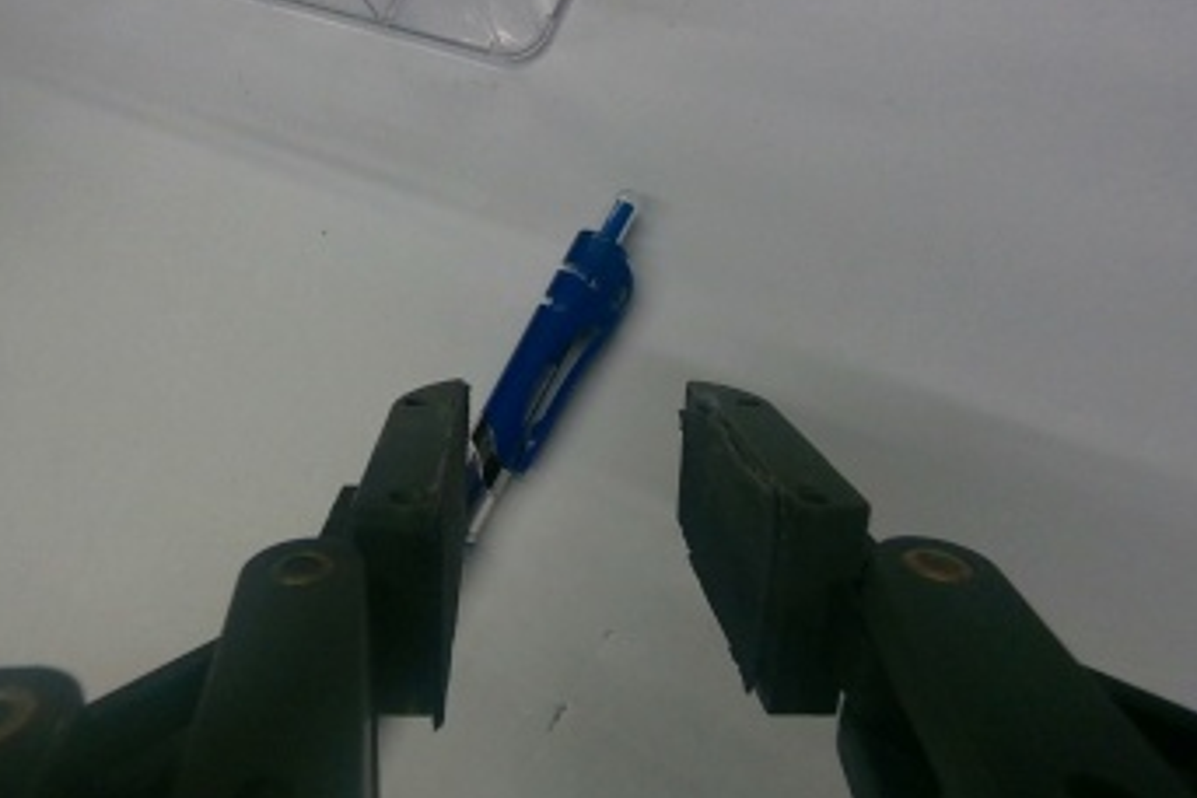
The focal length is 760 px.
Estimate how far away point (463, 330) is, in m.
0.168
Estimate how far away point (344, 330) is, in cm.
17.7
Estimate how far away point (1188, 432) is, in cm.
12.3
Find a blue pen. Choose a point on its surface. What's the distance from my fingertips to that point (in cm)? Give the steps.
Where the fingertips would meet: at (569, 442), depth ≈ 11.2 cm
Blue pen: at (586, 302), depth ≈ 15.0 cm
Ahead = object depth − fingertip depth = 15.0 − 11.2 = 3.8 cm
Right of the fingertips ≈ 0.6 cm
Down from the fingertips ≈ -2.5 cm
Total distance = √(ahead² + right² + down²) = √(3.8² + 0.6² + (-2.5)²) = 4.6 cm
